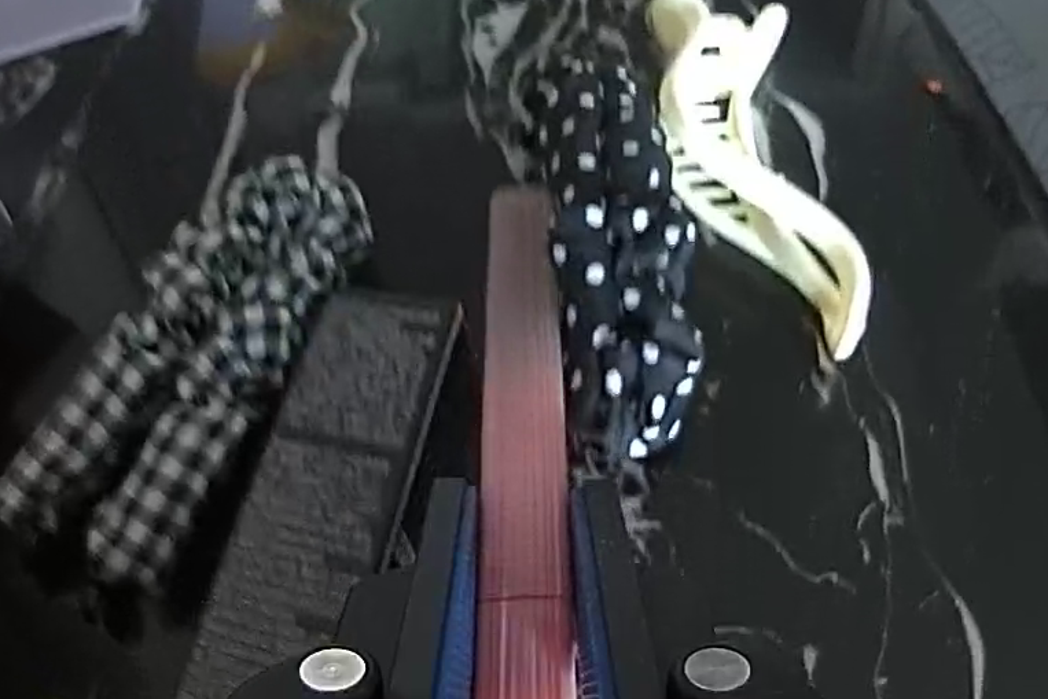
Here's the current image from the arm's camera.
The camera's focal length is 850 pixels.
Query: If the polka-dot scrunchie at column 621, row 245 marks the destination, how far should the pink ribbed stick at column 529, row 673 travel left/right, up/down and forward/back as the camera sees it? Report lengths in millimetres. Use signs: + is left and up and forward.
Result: -16, 56, 46
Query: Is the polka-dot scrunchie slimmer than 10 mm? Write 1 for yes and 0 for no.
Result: 0
